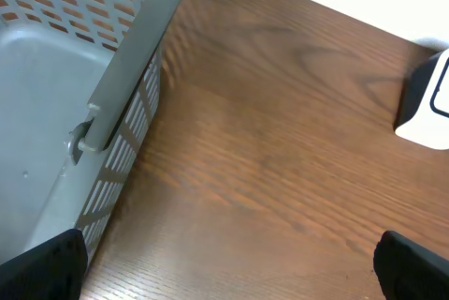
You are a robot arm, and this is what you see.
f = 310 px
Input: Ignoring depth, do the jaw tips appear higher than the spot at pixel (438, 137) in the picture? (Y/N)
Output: N
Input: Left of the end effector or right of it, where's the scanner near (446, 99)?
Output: Right
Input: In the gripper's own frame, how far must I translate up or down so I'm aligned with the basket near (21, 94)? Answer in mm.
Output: 47 mm down
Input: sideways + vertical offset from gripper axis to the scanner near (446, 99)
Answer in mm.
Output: 293 mm right, then 57 mm down
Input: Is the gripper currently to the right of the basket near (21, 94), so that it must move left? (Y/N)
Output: Y
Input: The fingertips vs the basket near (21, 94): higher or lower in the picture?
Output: Lower
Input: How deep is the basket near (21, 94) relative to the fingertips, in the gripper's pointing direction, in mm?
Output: Around 308 mm
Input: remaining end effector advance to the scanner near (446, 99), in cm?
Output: Around 31.7 cm
